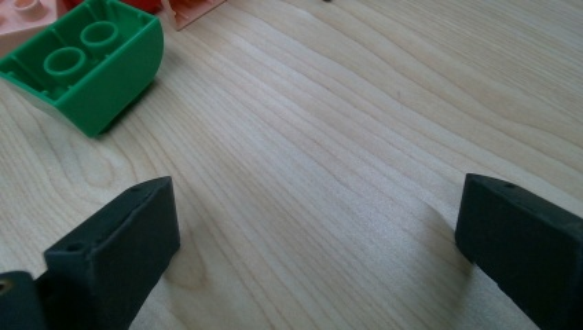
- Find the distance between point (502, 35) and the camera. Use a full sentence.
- Measured from the camera, point (502, 35) is 14.2 centimetres away.
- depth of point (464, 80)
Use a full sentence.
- Point (464, 80) sits 12.9 centimetres from the camera.
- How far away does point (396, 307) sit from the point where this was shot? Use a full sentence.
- Relative to the camera, point (396, 307) sits at a depth of 8.9 centimetres.
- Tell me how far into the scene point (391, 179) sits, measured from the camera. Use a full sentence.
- From where the picture was taken, point (391, 179) is about 10.7 centimetres away.
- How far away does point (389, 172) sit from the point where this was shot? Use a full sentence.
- The estimated depth of point (389, 172) from the camera is 10.8 centimetres.
